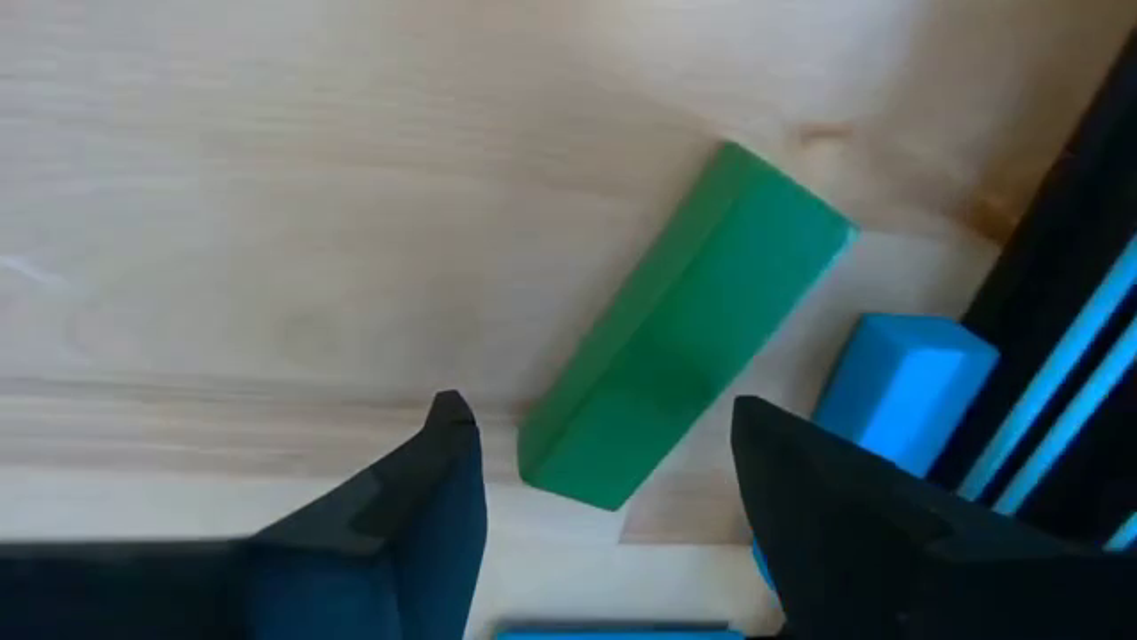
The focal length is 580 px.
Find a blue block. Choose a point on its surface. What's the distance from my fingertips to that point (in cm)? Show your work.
Where the fingertips would meet: at (623, 420), depth ≈ 10.9 cm
Blue block: at (914, 367), depth ≈ 11.4 cm
Forward = object depth - fingertip depth = 11.4 - 10.9 = 0.5 cm
Right of the fingertips ≈ 5.8 cm
Down from the fingertips ≈ -1.0 cm
Distance = √(forward² + right² + down²) = √(0.5² + 5.8² + (-1.0)²) = 5.9 cm
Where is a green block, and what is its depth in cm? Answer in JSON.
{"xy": [748, 246], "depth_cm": 9.8}
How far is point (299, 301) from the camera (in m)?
0.113
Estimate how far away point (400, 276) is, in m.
0.112
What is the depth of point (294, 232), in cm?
10.5
